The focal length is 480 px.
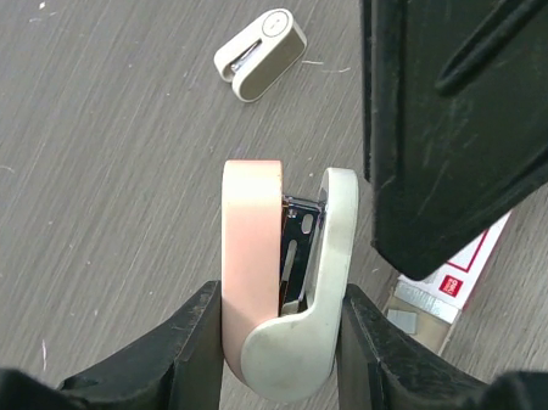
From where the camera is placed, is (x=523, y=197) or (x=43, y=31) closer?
(x=523, y=197)

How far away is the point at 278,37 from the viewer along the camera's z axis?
33.4 centimetres

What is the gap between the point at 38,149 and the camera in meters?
0.453

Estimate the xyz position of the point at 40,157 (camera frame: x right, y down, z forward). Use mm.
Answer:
(-216, -43, 448)

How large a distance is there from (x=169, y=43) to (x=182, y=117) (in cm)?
7.5

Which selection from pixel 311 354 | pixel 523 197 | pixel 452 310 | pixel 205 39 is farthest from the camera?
pixel 205 39

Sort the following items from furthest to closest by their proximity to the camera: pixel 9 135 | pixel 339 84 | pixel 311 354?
pixel 9 135 → pixel 339 84 → pixel 311 354

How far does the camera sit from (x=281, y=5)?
1.234ft

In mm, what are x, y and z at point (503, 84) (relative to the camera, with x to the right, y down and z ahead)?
(36, -19, 76)

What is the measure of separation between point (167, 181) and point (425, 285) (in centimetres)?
21.2

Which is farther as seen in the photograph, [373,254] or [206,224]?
[206,224]

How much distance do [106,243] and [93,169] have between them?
7.1 cm

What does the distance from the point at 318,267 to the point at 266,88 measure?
25.7 centimetres

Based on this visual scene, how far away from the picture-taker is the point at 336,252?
122mm

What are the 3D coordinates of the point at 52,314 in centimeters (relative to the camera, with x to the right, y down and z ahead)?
(-18.2, 9.1, 39.0)

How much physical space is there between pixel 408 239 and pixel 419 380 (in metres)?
0.026

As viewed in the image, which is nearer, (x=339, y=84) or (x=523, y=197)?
(x=523, y=197)

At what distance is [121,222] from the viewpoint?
385 millimetres

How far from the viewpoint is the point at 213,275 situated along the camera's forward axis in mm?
335

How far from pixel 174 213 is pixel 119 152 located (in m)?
0.085

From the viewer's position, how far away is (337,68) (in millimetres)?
339

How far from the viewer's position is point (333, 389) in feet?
0.913

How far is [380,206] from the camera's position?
3.42 inches
